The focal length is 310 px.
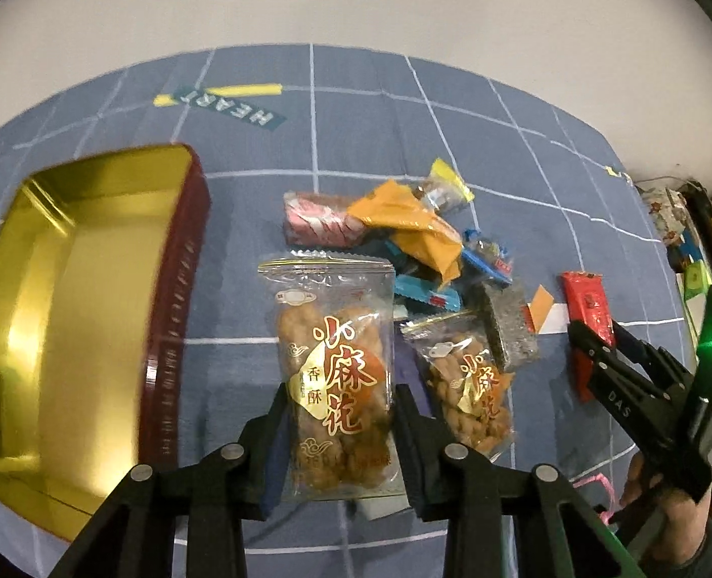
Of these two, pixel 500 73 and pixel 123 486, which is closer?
pixel 123 486

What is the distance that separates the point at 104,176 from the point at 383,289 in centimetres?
21.3

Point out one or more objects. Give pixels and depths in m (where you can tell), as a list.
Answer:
- strip printed HEART [225,105]: 0.240 m
- open tin [68,298]
- blue checked cloth [346,121]: 0.252 m
- yellow-ended sweet [443,189]: 0.211 m
- pink packet [321,217]: 0.172 m
- grey block [508,323]: 0.175 m

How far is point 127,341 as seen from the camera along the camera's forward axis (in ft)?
0.498

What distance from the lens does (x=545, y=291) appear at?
224 millimetres

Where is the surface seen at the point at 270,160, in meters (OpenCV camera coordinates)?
(-0.064, -0.100, 0.220)

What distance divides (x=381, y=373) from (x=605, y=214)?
38.6cm

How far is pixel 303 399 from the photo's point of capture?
0.099 meters

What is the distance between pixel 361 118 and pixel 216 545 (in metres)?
0.300

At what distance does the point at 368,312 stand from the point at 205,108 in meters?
0.264

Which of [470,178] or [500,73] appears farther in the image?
[500,73]

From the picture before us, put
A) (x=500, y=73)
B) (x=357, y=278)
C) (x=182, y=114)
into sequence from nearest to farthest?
(x=357, y=278)
(x=182, y=114)
(x=500, y=73)

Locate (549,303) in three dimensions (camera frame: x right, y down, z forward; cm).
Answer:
(15.8, 0.9, 22.0)

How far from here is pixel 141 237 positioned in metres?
0.178

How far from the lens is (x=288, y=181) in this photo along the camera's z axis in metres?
0.215

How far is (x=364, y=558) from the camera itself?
130 mm

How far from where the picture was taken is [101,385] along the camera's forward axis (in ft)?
0.451

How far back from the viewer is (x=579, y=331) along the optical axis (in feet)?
0.659
